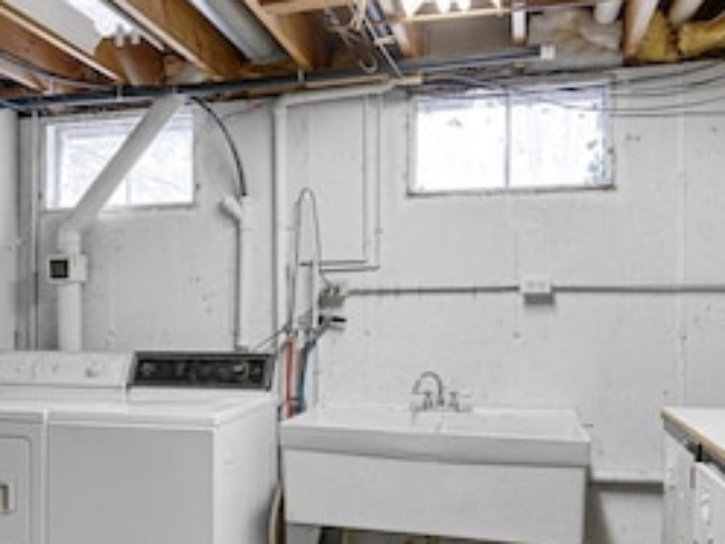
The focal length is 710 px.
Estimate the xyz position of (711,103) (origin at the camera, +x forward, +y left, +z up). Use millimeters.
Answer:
(2846, -1299, 619)

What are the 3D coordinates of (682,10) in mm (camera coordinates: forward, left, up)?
(2673, -1110, 907)

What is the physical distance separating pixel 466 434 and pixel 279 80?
64.0 inches

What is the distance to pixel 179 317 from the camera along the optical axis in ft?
10.5

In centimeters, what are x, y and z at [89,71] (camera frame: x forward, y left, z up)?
(312, 122, 87)

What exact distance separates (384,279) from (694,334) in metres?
1.21

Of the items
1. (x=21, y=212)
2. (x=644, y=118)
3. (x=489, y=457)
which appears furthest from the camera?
(x=21, y=212)

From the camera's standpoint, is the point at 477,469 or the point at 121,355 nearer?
the point at 477,469

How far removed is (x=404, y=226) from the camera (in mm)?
3045

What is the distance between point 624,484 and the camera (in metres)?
2.79

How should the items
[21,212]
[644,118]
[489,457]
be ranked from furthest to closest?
[21,212]
[644,118]
[489,457]

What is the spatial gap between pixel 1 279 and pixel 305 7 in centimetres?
202

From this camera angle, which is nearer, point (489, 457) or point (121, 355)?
point (489, 457)

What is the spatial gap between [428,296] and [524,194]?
0.56 m

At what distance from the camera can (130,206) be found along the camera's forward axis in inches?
130

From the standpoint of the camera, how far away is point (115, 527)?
2385 mm

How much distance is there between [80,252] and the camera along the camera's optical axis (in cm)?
318

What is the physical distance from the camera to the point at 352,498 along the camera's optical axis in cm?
245

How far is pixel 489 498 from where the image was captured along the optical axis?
234 centimetres

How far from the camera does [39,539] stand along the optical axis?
7.99 ft

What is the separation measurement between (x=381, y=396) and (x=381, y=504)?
0.64 m

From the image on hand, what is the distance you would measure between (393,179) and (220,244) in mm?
820

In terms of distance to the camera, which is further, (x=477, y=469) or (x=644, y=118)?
(x=644, y=118)
